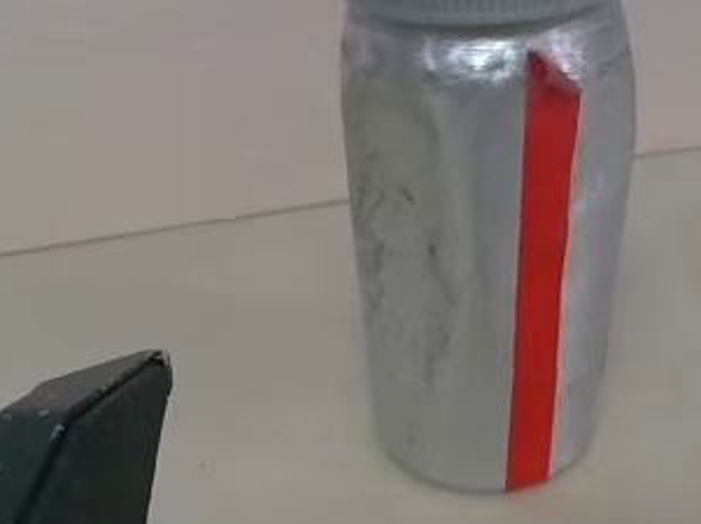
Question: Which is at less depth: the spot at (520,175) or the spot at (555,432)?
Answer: The spot at (520,175).

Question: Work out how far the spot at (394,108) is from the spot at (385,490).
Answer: Approximately 8 centimeters.

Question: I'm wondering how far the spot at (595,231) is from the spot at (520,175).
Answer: Approximately 2 centimeters.

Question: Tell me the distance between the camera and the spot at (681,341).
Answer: Approximately 22 centimeters.

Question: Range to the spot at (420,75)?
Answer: Approximately 15 centimeters.

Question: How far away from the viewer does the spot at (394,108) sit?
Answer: Approximately 15 centimeters.

